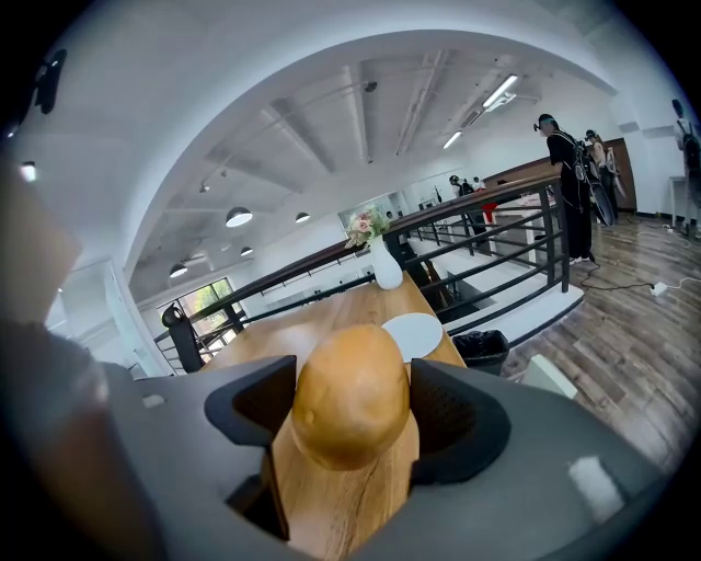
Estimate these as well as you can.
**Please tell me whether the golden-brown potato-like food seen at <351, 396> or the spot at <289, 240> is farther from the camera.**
the spot at <289, 240>

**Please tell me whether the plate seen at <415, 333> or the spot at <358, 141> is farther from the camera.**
the spot at <358, 141>

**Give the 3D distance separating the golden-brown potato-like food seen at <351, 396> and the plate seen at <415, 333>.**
31 cm

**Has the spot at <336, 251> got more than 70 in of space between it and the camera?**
no

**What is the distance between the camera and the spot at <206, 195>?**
311 cm

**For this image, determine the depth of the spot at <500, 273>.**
156 cm

